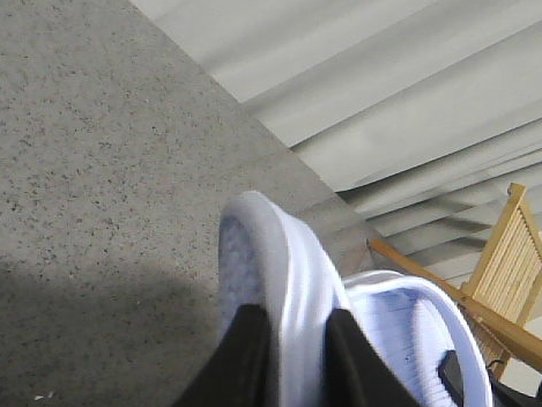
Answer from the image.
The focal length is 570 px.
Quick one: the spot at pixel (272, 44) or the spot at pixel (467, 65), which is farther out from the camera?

the spot at pixel (467, 65)

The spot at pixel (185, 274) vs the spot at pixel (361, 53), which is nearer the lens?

the spot at pixel (185, 274)

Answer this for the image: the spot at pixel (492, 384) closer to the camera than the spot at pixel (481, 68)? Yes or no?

yes

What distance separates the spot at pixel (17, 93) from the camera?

37.9 centimeters

